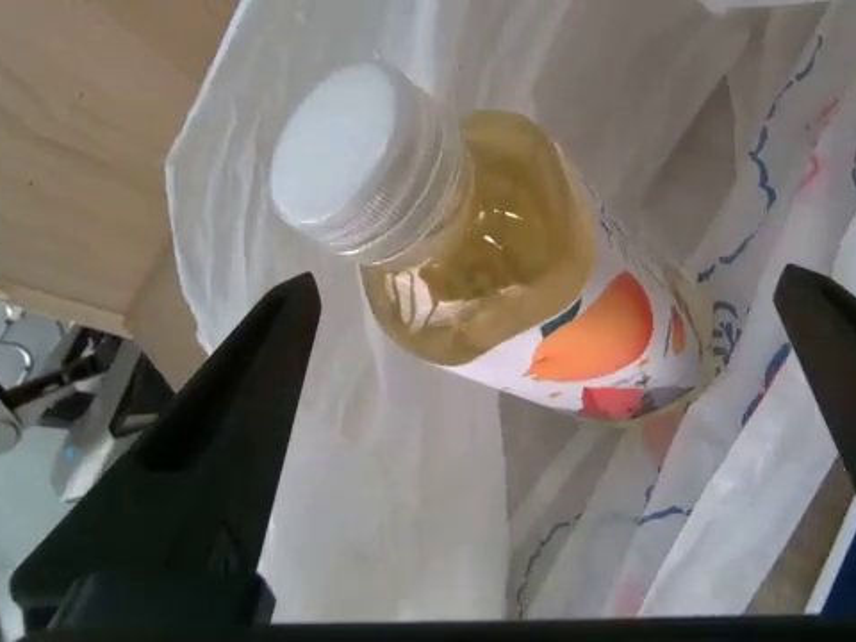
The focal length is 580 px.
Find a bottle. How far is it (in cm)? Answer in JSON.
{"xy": [514, 291], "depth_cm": 14.1}
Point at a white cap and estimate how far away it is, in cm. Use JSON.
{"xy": [368, 163], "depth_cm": 11.3}
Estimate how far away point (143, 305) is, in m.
0.510
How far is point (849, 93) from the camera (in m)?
0.175
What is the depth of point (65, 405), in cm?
135.9
